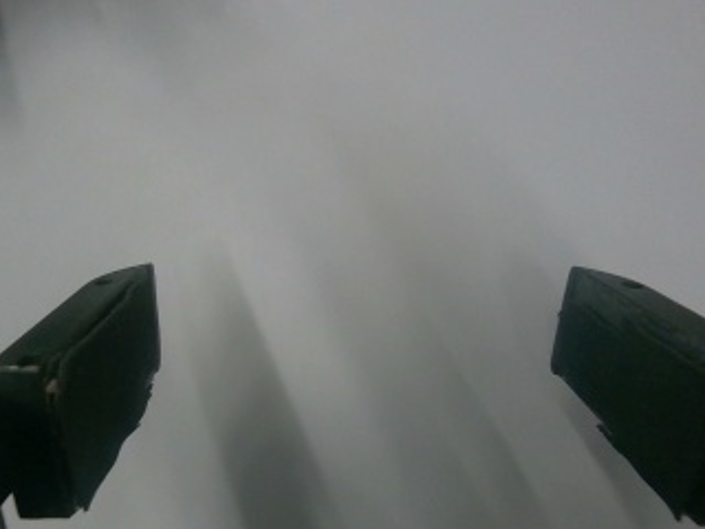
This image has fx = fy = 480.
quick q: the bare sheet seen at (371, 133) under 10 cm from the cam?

No

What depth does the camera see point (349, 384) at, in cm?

12.5 cm

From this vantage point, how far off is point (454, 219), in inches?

5.9 in

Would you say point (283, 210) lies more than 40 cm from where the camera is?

No

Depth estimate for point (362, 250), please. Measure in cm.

14.4 cm

